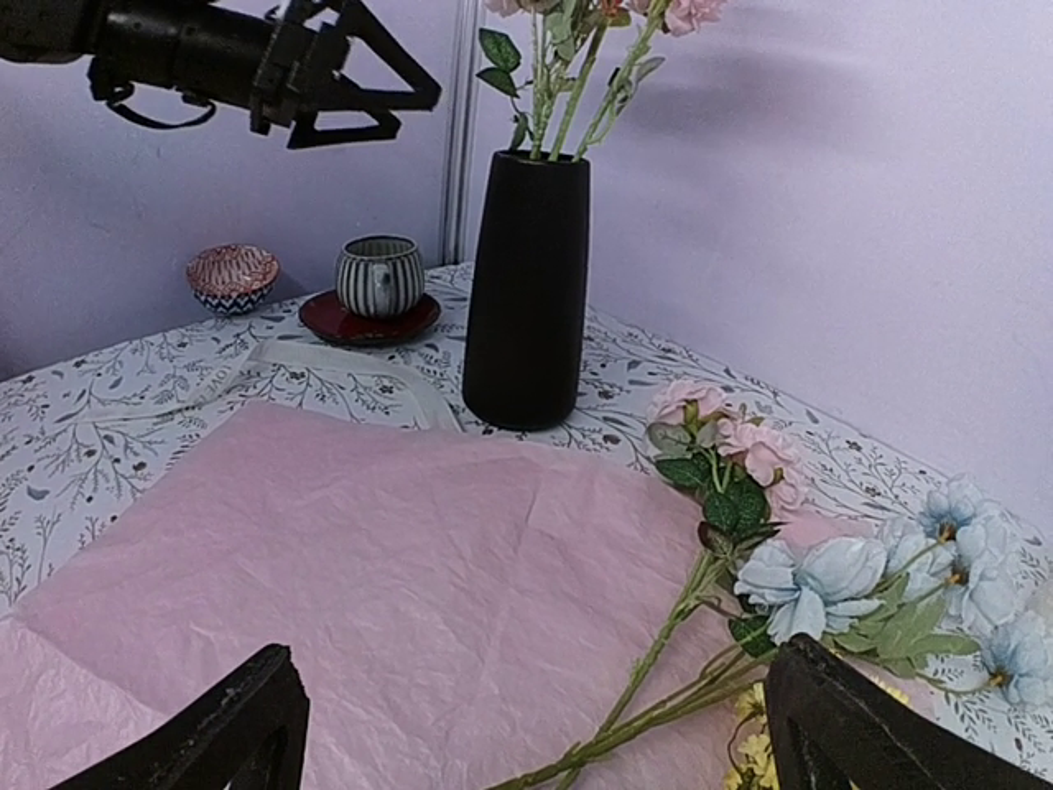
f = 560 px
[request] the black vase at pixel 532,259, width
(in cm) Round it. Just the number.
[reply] 9
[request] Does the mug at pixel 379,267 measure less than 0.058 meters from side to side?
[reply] No
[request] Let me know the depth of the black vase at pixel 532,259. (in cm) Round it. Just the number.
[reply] 39
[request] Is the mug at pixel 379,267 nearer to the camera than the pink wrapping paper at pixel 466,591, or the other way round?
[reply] pink wrapping paper
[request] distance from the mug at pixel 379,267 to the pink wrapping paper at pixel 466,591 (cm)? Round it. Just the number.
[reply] 37
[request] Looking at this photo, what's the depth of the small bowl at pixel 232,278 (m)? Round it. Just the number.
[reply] 0.60
